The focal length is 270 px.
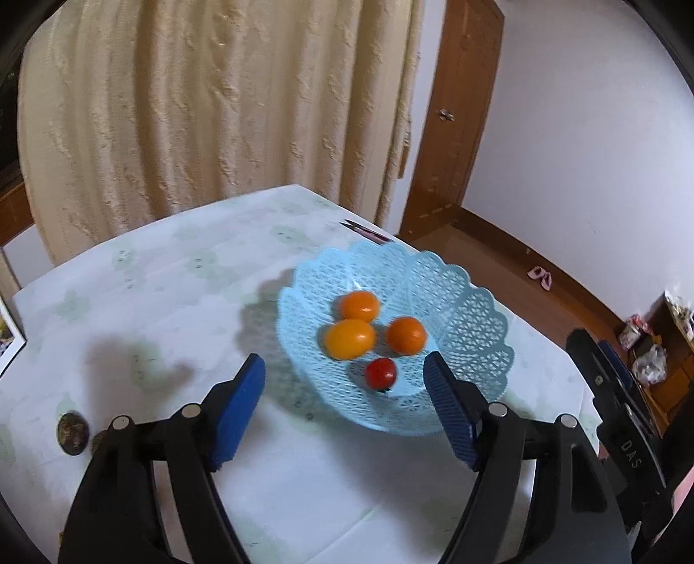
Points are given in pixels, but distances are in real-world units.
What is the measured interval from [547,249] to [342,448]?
245.1 centimetres

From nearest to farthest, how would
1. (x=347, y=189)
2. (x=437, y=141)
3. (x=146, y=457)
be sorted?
(x=146, y=457)
(x=347, y=189)
(x=437, y=141)

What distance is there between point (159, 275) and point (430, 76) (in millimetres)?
1455

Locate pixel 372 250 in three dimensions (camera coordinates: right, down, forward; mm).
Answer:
(33, -40, 302)

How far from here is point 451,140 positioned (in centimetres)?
151.0

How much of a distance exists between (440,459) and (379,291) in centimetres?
19.1

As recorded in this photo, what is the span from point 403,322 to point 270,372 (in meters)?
0.127

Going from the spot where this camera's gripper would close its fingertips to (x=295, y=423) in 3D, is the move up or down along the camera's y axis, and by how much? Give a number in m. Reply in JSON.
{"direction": "down", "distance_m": 0.076}

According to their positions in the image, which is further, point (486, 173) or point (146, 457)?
point (486, 173)

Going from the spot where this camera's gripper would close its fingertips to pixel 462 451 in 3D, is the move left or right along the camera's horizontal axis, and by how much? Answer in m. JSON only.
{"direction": "right", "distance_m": 0.037}

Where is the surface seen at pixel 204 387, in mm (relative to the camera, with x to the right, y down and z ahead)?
(-123, 90, 200)

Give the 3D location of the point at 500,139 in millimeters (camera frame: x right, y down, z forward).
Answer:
(1326, -1239, 1722)

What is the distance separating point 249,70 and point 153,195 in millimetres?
406

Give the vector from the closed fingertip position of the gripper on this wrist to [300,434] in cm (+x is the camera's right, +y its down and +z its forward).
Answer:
(-3.4, 8.2, 5.5)

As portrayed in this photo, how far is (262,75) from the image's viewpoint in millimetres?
529

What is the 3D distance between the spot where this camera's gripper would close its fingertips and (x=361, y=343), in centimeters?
9.9

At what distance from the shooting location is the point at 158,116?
34.9 centimetres

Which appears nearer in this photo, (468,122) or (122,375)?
(122,375)

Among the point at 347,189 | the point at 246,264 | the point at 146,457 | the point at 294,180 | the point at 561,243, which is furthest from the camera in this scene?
the point at 561,243

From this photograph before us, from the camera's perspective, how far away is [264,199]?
480 millimetres

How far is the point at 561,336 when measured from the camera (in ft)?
4.635

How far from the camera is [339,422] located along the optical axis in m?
0.197

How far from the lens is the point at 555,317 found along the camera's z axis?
61.37 inches

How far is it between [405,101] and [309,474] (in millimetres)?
1032

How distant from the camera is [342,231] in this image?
16.71 inches

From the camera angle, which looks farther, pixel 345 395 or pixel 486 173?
pixel 486 173

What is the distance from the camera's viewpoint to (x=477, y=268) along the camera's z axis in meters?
1.871
